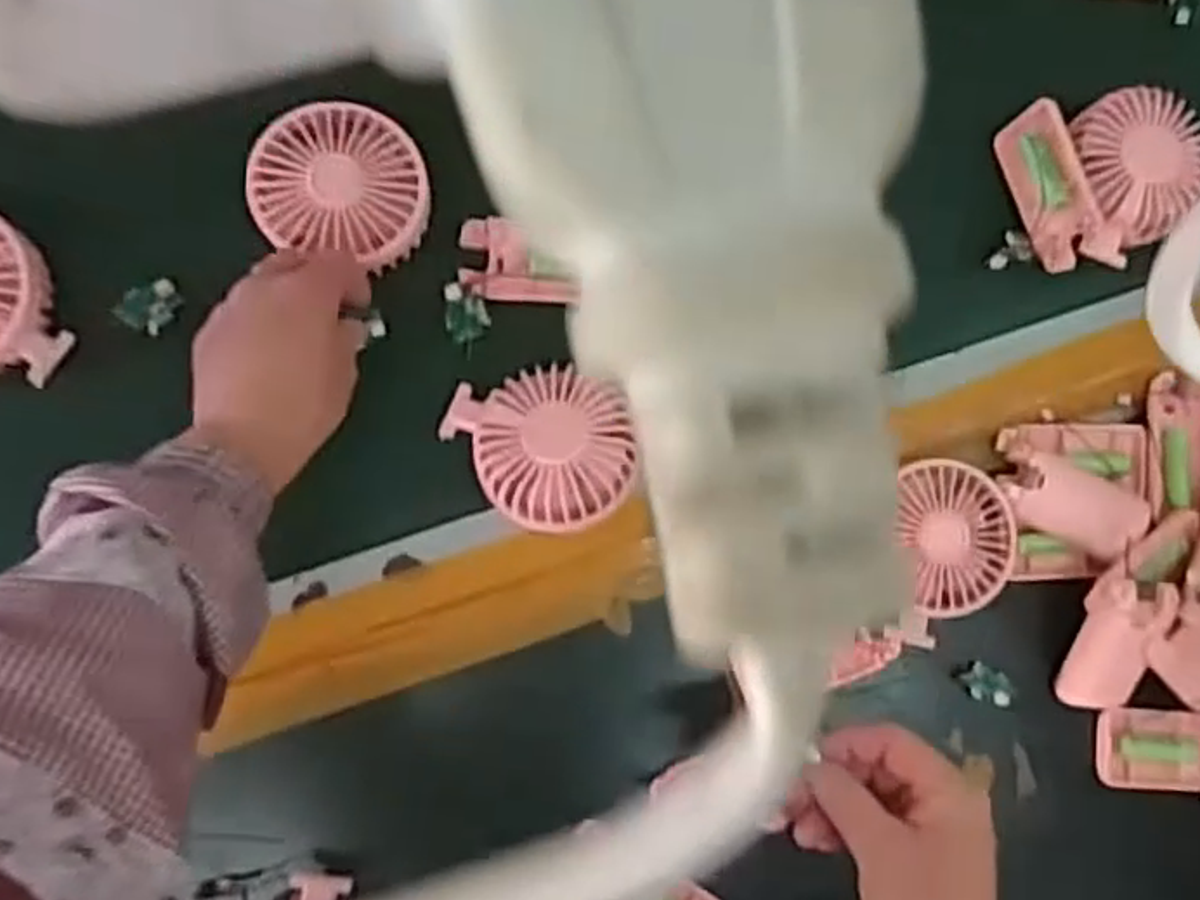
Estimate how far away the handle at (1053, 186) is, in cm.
63.4
